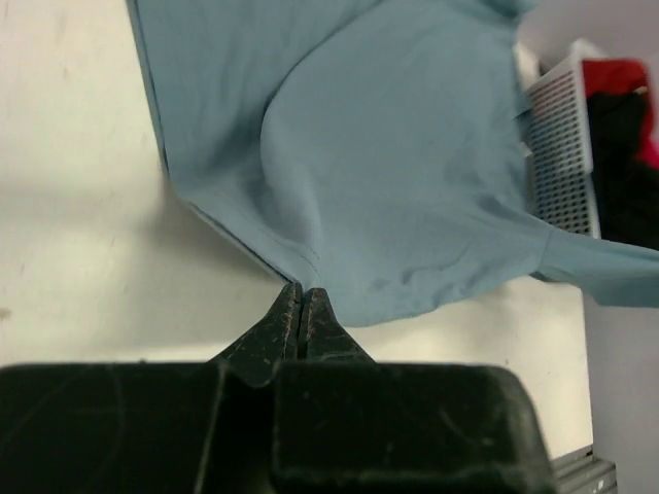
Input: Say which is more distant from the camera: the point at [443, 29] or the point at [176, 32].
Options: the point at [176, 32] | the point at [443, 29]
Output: the point at [443, 29]
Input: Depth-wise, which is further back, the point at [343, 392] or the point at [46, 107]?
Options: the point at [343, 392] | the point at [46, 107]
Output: the point at [46, 107]
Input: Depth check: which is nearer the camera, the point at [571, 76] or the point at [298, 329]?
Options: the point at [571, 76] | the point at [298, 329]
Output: the point at [298, 329]
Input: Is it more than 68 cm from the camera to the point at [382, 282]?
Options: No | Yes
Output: No
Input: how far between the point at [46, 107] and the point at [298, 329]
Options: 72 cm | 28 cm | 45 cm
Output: 28 cm
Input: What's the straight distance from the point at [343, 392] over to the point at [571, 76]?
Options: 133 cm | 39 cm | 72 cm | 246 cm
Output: 72 cm
